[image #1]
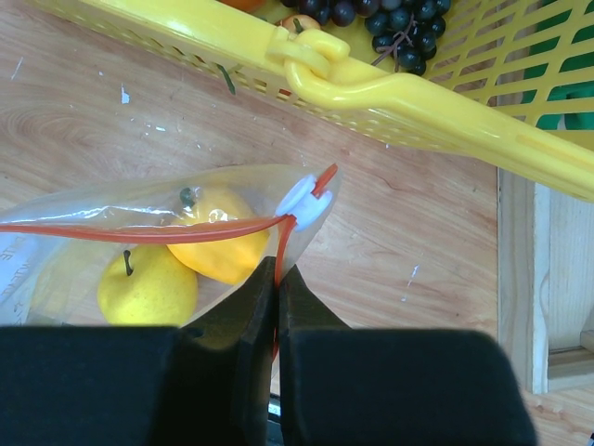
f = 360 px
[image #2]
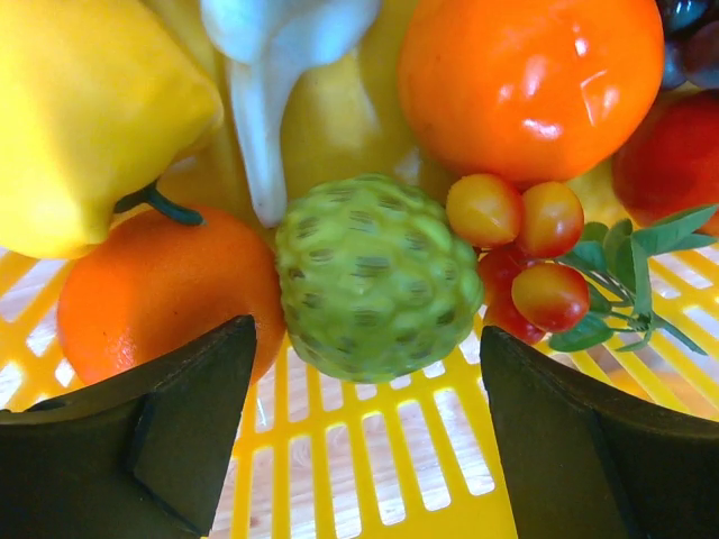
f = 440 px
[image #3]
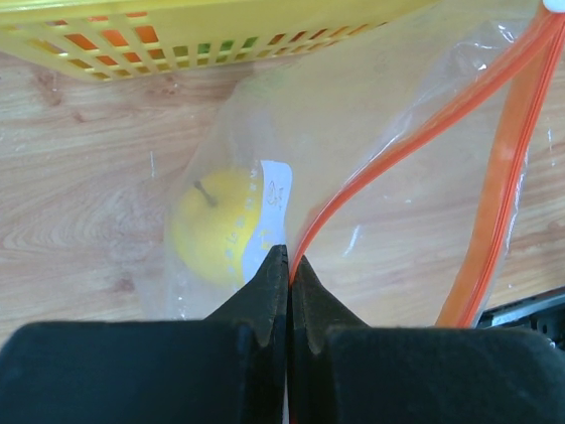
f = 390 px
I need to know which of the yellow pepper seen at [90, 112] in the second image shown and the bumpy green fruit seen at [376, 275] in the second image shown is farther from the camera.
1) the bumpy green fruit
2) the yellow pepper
1

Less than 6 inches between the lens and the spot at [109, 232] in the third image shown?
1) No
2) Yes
1

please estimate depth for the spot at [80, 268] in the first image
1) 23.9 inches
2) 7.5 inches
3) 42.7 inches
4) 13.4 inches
4

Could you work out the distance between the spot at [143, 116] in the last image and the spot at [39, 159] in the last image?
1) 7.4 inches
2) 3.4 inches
2

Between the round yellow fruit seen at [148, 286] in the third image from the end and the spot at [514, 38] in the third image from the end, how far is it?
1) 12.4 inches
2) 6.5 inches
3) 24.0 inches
1

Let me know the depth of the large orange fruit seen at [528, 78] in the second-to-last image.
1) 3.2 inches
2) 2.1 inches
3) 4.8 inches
3

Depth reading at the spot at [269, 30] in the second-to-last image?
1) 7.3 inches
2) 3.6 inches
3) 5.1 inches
3

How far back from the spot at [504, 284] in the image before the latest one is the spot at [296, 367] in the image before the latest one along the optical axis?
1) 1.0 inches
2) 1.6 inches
2

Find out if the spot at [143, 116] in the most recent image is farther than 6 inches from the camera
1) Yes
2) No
1

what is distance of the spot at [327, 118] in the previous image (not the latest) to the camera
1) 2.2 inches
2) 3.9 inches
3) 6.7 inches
3

